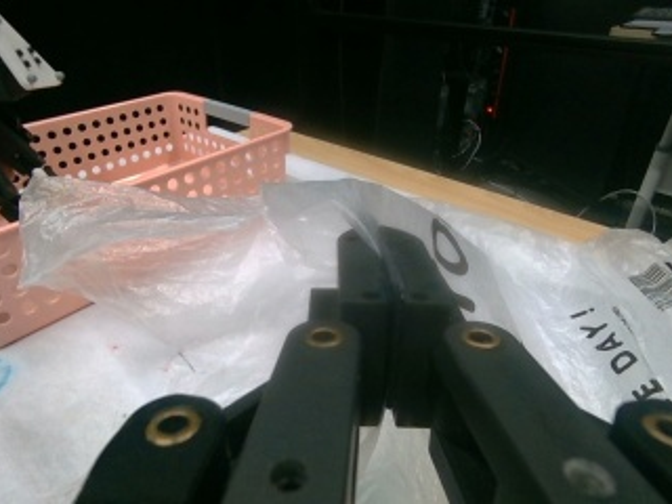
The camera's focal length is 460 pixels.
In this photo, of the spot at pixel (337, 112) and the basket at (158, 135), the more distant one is the spot at pixel (337, 112).
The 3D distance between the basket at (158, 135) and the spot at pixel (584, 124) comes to 150.8 cm.
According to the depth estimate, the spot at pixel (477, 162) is 188.9 cm from the camera.
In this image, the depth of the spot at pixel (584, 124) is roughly 155.8 cm.
